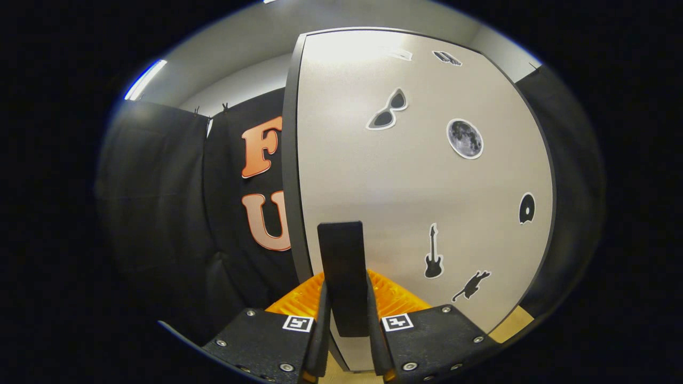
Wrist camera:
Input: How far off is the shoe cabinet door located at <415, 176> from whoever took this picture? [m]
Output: 0.142m
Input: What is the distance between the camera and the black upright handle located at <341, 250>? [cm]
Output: 11.3cm
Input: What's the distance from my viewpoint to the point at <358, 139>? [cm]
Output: 14.8cm
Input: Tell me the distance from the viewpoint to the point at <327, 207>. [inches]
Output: 6.0in
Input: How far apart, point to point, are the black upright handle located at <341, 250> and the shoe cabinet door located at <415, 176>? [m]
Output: 0.094m
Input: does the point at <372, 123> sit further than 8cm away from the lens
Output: Yes
